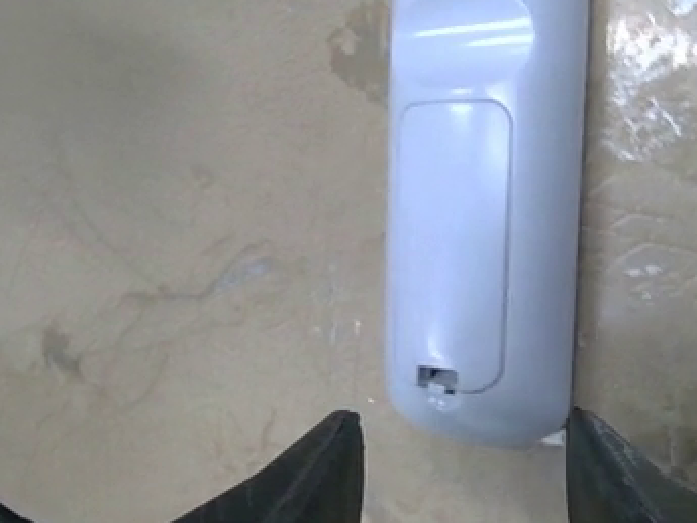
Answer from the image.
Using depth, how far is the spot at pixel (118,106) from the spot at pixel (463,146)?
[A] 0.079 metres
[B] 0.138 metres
[B]
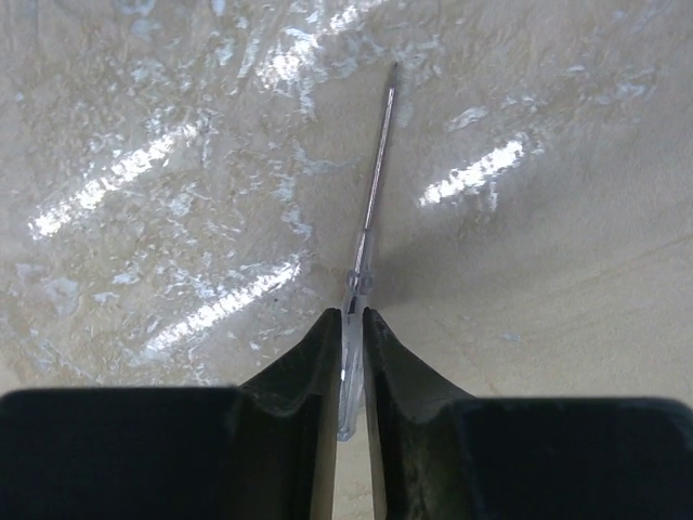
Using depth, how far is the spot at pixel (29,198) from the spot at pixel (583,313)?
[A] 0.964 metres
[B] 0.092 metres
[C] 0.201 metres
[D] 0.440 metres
[C]
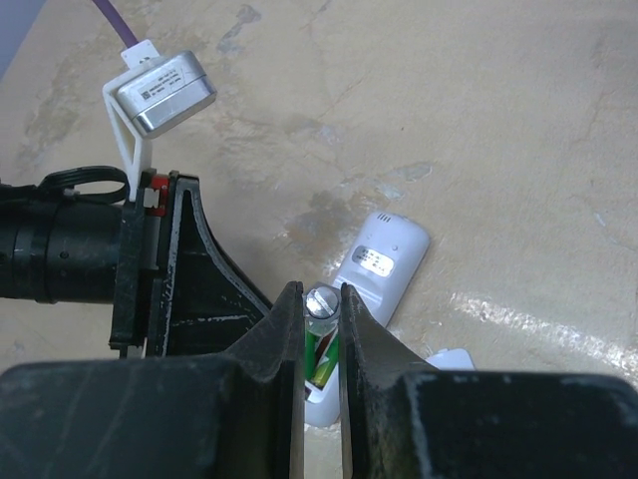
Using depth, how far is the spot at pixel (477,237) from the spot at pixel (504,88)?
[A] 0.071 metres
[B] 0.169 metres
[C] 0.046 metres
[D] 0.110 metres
[D]
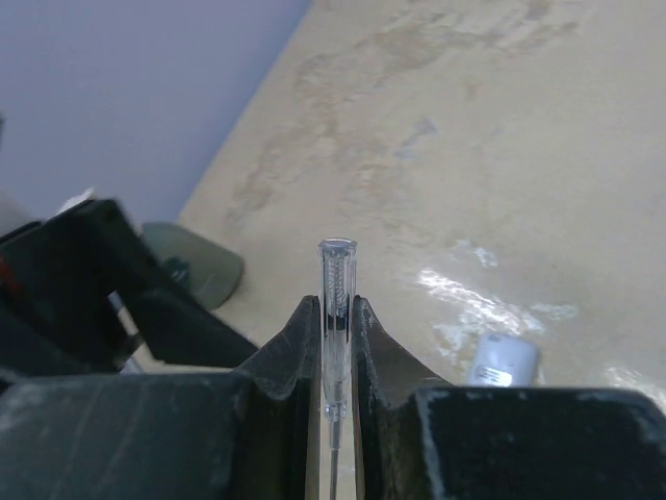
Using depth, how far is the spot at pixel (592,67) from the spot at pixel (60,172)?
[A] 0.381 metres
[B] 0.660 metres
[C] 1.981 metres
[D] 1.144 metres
[B]
